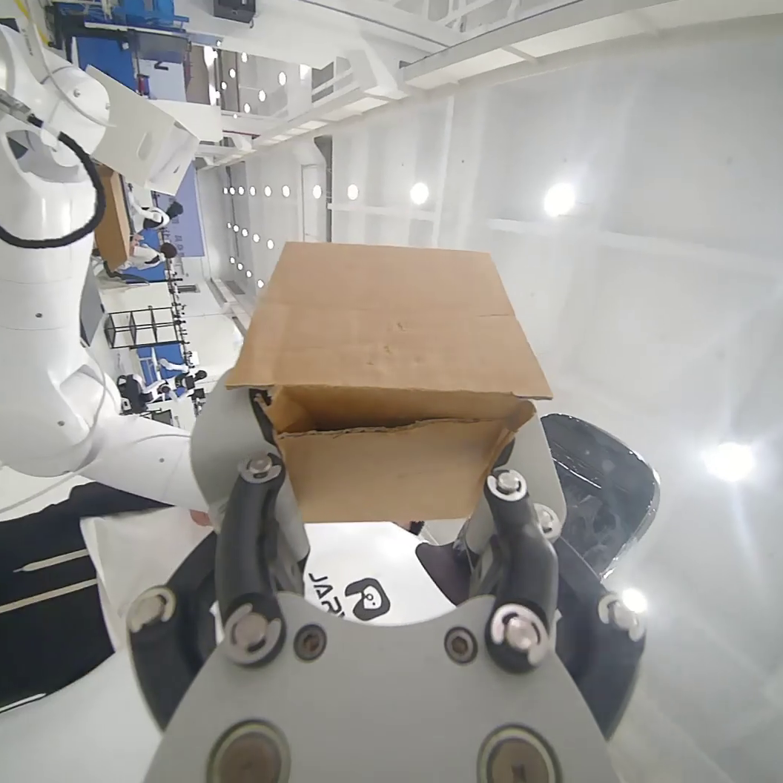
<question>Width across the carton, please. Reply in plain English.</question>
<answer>The real-world width of the carton is close to 8.7 cm.</answer>
